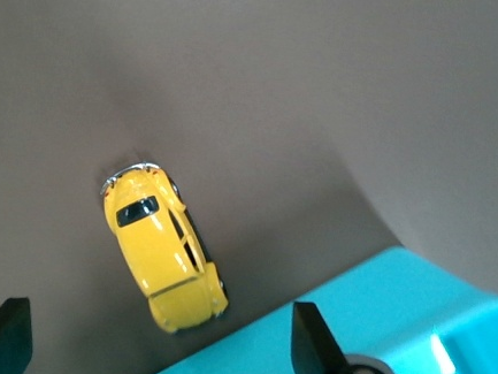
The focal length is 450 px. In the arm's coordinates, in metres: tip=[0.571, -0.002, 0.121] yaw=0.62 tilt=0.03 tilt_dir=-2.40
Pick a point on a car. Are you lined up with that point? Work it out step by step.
Car: at (161, 245)
Spot straight below the gripper: (179, 230)
Error right in the picture ≈ -0.011 m
Error up in the picture ≈ -0.008 m
Picture right, in the arm's axes = (cos(yaw), sin(yaw)) = (cos(0.62), sin(0.62)) = (0.814, 0.581)
Picture up, in the arm's axes = (-sin(yaw), cos(yaw)) = (-0.581, 0.814)
Move = error right × picture right + error up × picture up = -0.011 × (0.814, 0.581) + (-0.008) × (-0.581, 0.814) = (-0.004, -0.013) m
New position = tip + move = (0.571, -0.002) + (-0.004, -0.013) = (0.567, -0.015) m
Length of the move = √((-0.004)² + (-0.013)²) = 0.014 m
Lined up (within 0.02 m)? 0.014 < 0.02, so yes
